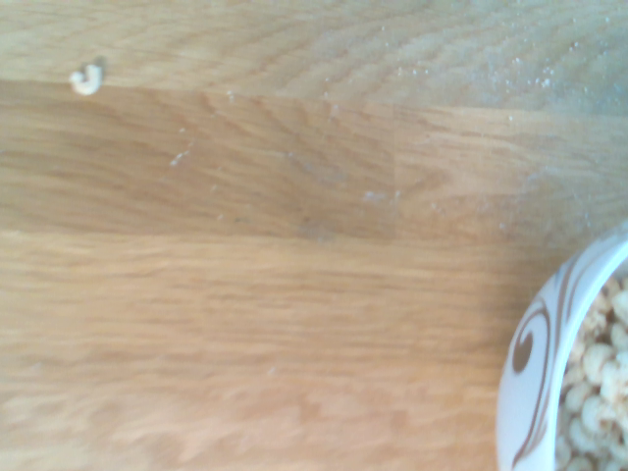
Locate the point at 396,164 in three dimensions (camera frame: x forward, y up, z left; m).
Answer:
(0.206, 0.023, -0.028)

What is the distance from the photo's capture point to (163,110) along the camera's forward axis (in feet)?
0.647

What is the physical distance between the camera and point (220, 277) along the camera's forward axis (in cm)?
19.2

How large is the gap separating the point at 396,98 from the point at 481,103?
0.031 meters

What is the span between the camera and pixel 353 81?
20.9 centimetres

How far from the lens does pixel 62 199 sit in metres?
0.188

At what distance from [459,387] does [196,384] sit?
0.282 feet

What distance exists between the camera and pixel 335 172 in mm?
202

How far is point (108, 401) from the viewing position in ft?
0.599

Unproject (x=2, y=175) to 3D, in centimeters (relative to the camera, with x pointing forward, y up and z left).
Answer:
(18.6, 1.7, 9.7)

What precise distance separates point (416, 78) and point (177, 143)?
0.285ft

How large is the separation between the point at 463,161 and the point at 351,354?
0.078m

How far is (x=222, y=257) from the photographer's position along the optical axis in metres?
0.193

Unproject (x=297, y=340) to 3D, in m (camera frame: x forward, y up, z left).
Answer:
(0.193, -0.035, 0.006)

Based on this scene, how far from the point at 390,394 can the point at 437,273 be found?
0.143 feet

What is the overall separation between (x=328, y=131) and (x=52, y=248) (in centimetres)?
9.6

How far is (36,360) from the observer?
18.1 cm

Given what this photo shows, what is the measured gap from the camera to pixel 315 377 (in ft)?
0.632
